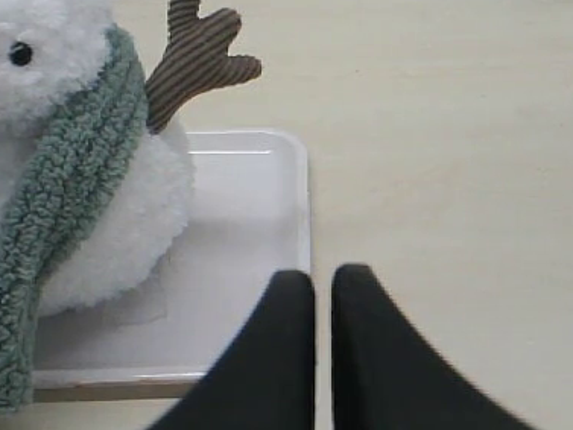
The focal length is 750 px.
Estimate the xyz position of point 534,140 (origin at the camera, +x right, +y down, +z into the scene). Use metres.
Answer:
(0.160, -0.048, 0.482)

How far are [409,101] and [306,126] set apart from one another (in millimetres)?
81

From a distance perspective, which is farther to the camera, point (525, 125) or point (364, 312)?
point (525, 125)

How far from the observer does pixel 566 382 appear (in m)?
0.334

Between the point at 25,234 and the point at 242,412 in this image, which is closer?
the point at 242,412

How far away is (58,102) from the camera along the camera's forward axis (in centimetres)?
28.7

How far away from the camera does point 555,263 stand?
0.392 m

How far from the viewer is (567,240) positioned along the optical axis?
40.5 centimetres

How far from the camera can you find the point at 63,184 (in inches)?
11.19

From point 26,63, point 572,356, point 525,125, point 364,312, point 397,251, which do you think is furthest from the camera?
point 525,125

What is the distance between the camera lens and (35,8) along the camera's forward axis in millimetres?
275

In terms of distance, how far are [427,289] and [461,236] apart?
0.046 meters

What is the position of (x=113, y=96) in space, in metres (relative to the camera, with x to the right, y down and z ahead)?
(-0.070, -0.048, 0.302)

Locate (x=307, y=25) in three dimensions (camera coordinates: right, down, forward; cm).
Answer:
(1.8, -16.2, 62.9)

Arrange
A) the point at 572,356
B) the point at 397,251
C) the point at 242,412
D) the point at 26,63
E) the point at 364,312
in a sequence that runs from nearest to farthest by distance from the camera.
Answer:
the point at 242,412, the point at 364,312, the point at 26,63, the point at 572,356, the point at 397,251

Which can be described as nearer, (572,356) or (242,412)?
(242,412)

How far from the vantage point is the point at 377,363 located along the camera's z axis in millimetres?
87

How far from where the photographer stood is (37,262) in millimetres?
283

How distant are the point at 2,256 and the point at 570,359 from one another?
0.804 feet

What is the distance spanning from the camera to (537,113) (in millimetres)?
508

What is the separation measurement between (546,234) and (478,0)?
0.325m

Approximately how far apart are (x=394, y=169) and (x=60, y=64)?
0.775ft

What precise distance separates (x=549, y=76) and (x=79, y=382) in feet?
1.296
